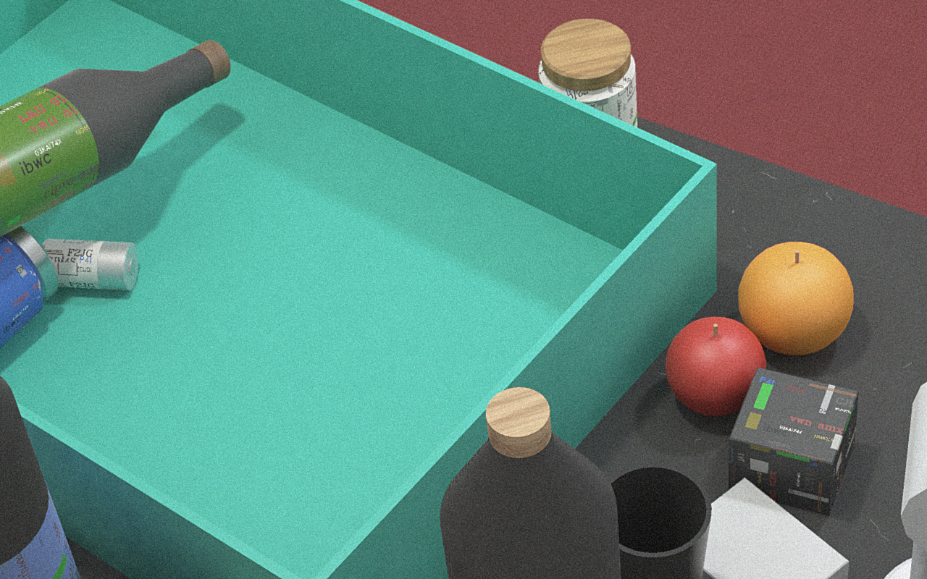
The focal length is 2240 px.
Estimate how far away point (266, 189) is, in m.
1.605
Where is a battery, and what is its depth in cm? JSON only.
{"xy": [93, 263], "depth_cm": 152.9}
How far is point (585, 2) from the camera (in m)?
3.166
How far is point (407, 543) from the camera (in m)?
1.290
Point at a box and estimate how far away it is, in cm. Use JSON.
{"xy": [794, 439], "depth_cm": 135.0}
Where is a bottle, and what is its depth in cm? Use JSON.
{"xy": [90, 128], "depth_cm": 148.3}
